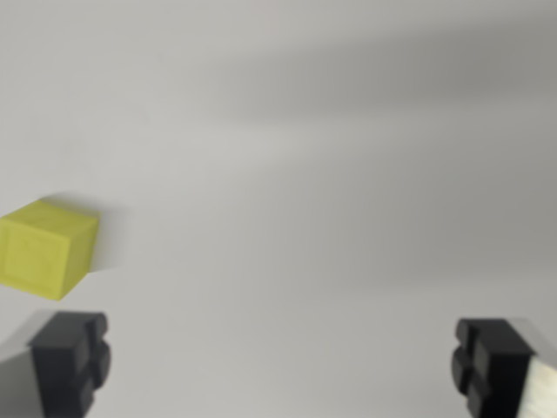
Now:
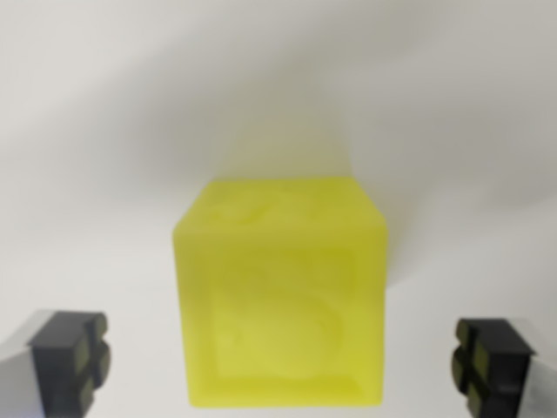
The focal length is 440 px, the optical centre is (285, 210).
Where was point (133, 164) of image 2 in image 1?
[7, 185]
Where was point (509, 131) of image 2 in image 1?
[162, 223]
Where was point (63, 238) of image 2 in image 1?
out of view
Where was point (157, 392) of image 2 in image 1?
out of view
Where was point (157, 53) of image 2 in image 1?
[29, 148]
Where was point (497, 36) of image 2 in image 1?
[162, 187]
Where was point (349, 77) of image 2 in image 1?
[103, 182]
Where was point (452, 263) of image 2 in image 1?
[131, 269]
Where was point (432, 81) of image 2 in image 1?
[135, 194]
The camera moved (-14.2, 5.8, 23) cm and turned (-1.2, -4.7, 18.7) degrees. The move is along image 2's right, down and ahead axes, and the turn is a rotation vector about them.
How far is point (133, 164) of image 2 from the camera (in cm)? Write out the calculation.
Same point in image 1: (7, 185)
Lens distortion: small
Corrected for the turn = (7, 185) rotated by (1.2, 4.7, -18.7) degrees = (60, 258)
Disparity in y = 258 - 164 = 94 px
Pixels from centre = 258 - 210 = 48 px
Depth = (focal length * move down - pixels from centre * move ahead) / disparity = (440 * 5.8 - 48 * 23) / 94 = (2552 - 1104) / 94 = 1448 / 94 = 15.4 cm
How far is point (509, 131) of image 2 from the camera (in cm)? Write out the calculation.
Same point in image 1: (162, 223)
Lens distortion: small
Corrected for the turn = (162, 223) rotated by (1.2, 4.7, -18.7) degrees = (209, 246)
Disparity in x = 209 - 509 = -300 px
Pixels from centre = 209 - 285 = -76 px
Depth = (focal length * move right - pixels from centre * move ahead) / disparity = (440 * (-14.2) - (-76) * 23) / (-300) = (-6248 - (-1748)) / (-300) = -4500 / (-300) = 15.0 cm
